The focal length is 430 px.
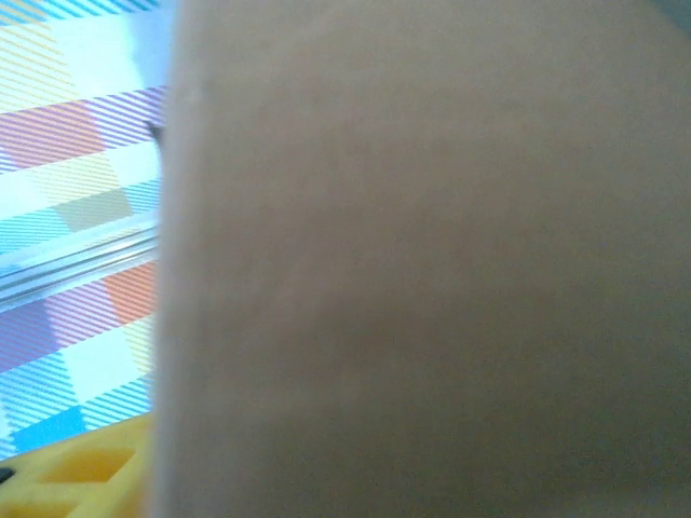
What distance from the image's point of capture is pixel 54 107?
1.289 ft

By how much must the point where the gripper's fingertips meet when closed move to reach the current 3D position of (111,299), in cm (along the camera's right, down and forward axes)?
(-37.1, 2.8, 58.8)

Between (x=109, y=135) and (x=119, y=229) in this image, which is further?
(x=119, y=229)

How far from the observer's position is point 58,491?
5.9 cm

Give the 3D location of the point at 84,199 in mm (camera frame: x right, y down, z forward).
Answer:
(-330, -79, 543)

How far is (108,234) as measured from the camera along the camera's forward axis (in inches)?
25.85

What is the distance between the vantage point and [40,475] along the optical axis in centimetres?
6.2

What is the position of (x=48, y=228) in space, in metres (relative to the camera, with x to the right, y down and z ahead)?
(-0.396, -0.044, 0.569)

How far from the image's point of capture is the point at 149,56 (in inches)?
15.14

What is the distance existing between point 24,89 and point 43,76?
0.071 ft

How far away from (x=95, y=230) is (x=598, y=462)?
698mm

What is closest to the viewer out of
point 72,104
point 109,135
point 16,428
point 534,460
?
point 534,460

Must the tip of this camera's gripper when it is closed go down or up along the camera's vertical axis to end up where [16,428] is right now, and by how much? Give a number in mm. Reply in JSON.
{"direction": "down", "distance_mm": 203}

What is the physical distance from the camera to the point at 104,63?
371 millimetres

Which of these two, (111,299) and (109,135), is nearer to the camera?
(109,135)

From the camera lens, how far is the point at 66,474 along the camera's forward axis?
0.07 metres

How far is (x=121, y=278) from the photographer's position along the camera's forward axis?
696 millimetres

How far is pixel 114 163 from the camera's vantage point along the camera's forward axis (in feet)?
1.66

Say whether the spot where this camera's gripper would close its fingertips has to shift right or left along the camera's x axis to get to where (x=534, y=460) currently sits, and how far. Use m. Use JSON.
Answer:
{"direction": "right", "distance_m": 0.024}

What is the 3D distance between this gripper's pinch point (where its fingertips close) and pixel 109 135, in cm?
47.6

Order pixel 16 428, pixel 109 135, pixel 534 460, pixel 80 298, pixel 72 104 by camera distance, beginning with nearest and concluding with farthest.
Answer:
pixel 534 460
pixel 72 104
pixel 109 135
pixel 16 428
pixel 80 298

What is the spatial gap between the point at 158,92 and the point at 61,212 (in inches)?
9.43

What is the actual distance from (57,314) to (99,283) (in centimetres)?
7.4

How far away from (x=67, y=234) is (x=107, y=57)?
0.33m

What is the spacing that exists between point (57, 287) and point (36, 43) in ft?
1.47

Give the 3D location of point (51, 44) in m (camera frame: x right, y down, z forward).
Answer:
(-0.231, -0.173, 0.336)
